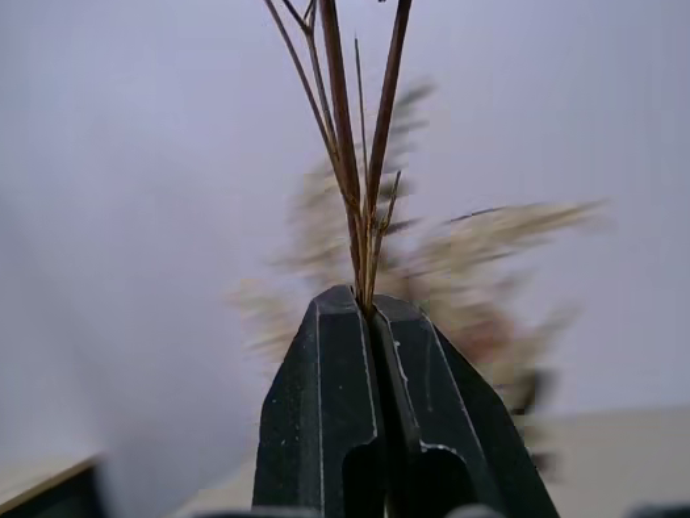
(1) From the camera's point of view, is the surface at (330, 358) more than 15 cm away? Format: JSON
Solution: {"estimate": false}
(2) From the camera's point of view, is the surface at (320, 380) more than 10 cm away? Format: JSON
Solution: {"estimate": false}
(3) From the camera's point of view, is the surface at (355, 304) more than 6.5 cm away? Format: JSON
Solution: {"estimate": true}
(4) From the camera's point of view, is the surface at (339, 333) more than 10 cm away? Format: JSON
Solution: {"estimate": false}
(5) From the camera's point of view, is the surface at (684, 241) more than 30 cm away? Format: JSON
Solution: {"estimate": true}
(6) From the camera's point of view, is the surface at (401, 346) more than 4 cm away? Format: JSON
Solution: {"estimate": true}
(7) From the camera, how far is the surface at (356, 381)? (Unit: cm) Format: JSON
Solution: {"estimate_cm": 6.7}
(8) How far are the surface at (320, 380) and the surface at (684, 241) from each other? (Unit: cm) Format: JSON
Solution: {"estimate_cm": 64.7}
